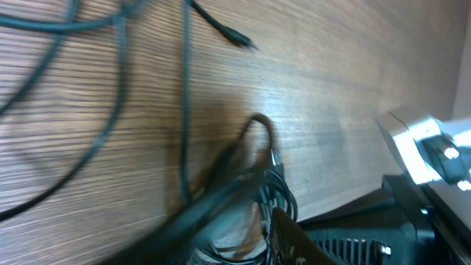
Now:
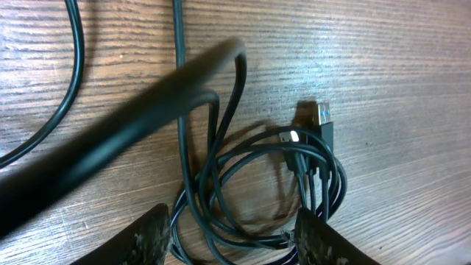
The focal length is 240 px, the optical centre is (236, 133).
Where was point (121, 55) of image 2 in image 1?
[140, 112]
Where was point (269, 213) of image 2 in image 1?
[239, 241]
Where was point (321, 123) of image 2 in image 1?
[275, 164]
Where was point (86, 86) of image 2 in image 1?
[113, 134]
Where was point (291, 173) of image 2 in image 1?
[255, 204]
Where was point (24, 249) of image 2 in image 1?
out of view
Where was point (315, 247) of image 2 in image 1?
on the gripper
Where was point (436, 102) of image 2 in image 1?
[348, 149]
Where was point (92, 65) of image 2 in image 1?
[119, 118]
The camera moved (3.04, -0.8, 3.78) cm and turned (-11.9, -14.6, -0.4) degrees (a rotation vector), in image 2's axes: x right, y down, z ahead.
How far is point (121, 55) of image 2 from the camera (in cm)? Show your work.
Same point in image 1: (140, 112)
Lens distortion: small
With the camera's turn undone = (140, 112) rotated by (11.9, 14.6, 0.4) degrees = (204, 63)
Disparity in x = 204 - 121 = 83 px
Pixels from centre = 204 - 236 = -32 px
Depth = (focal length * move right - pixels from centre * move ahead) / disparity = (240 * 3.04 - (-32) * 3.78) / 83 = (729.6 - (-120.96)) / 83 = 850.56 / 83 = 10.2 cm
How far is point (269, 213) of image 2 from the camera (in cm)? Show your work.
Same point in image 1: (239, 241)
Lens distortion: small
With the camera's turn undone = (239, 241) rotated by (11.9, 14.6, 0.4) degrees = (299, 188)
Disparity in x = 299 - 269 = 30 px
Pixels from centre = 299 - 236 = 63 px
Depth = (focal length * move right - pixels from centre * move ahead) / disparity = (240 * 3.04 - 63 * 3.78) / 30 = (729.6 - 238.14) / 30 = 491.46 / 30 = 16.4 cm
